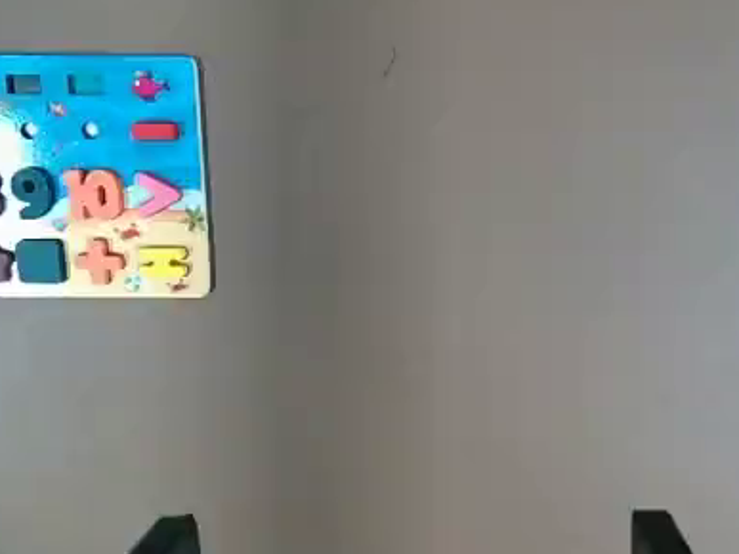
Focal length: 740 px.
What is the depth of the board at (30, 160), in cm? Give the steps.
Physical span ≈ 17.8 cm
Edge pixels: (30, 54), (30, 295)
Span in the image = 295 - 54 = 241 px
Depth = focal length * physical span / span in the image = 740 * 17.8 / 241 = 54.7 cm
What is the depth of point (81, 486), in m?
0.594
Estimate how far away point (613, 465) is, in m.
0.588
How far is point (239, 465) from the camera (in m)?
0.590
